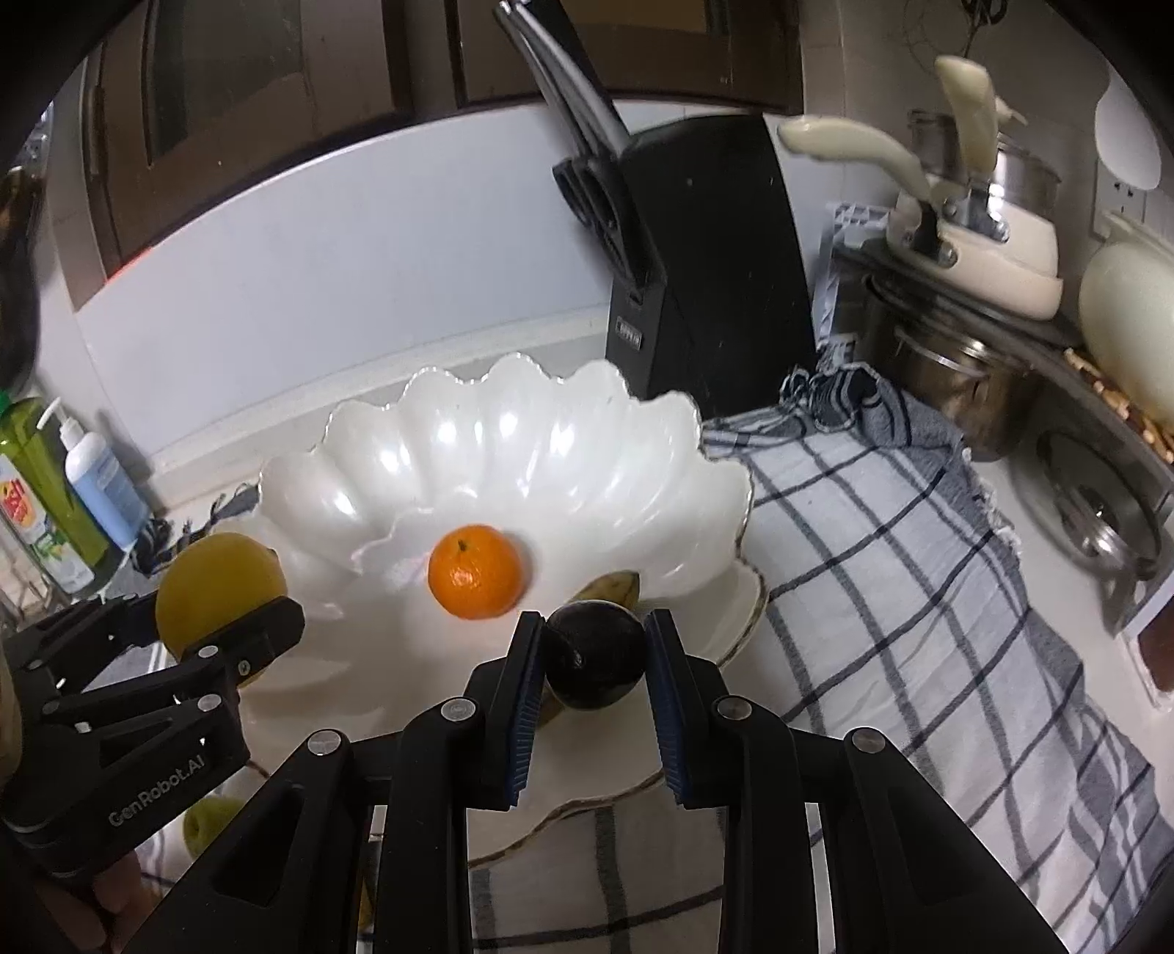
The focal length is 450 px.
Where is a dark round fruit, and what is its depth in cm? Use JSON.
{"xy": [593, 643], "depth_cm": 10.5}
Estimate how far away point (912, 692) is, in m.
0.171
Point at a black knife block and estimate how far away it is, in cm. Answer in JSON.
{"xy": [715, 323], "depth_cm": 27.6}
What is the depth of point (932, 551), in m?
0.226
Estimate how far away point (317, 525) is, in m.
0.251
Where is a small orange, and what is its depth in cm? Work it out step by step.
Pixel: (475, 564)
Endpoints: (466, 526), (484, 618)
Apparent size = √((484 - 466)² + (618 - 526)²) = 94 px
Physical size ≈ 4.5 cm
Distance from the camera = focal length × physical size / apparent size = 450 × 4.5 / 94 = 21.5 cm
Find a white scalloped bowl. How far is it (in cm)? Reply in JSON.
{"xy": [596, 478], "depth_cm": 26.5}
